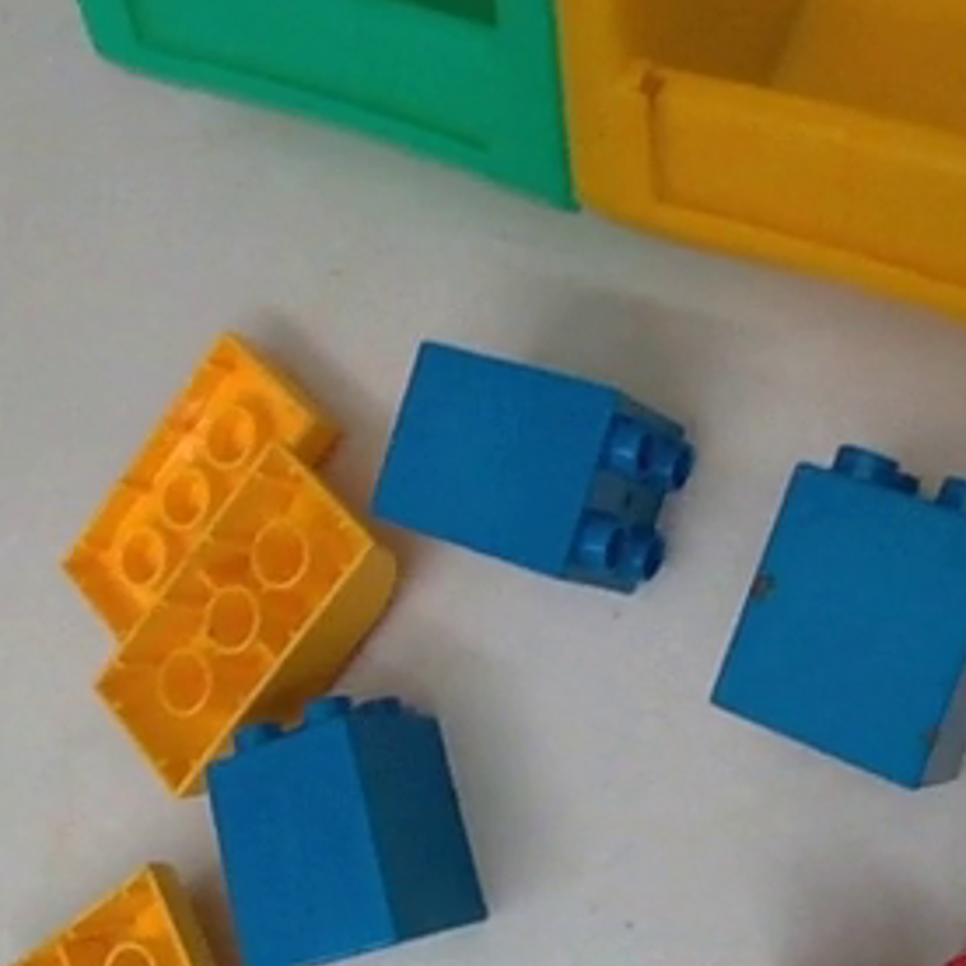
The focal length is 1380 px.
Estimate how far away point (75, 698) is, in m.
0.30
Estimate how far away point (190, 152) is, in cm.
30.9
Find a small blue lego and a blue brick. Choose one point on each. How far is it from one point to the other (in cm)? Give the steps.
Small blue lego: pixel (530, 467), depth: about 22.2 cm
Blue brick: pixel (880, 607), depth: about 19.2 cm
Difference in the image plane: about 5.2 cm
Depth difference = 22.2 - 19.2 = 3.0 cm
Straight-line distance = sqrt(difference in the image plane^2 + depth difference^2) = sqrt(5.2^2 + 3.0^2) = 6.0 cm
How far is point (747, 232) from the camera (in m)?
0.20
